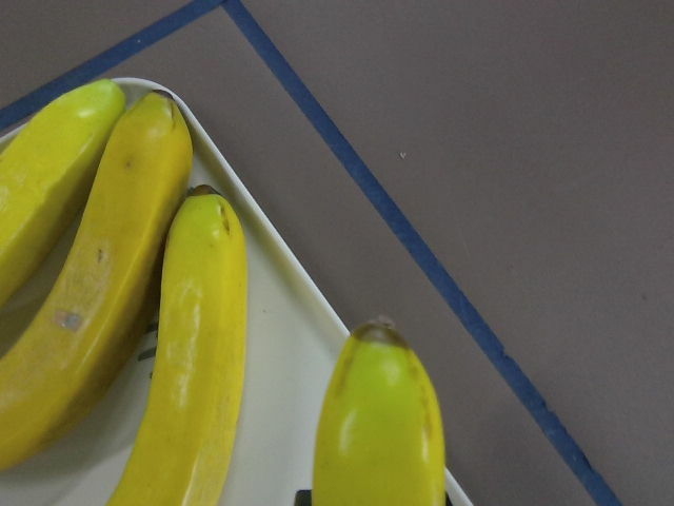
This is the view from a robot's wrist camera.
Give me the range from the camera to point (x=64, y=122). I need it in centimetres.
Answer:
20.8 centimetres
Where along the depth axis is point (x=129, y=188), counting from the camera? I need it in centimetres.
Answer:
20.2 centimetres
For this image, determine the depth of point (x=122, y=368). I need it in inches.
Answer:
8.6 inches
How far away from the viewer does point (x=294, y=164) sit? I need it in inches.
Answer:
9.8 inches
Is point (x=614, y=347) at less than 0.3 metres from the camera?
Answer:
Yes
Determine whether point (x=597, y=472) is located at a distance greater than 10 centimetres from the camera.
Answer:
Yes
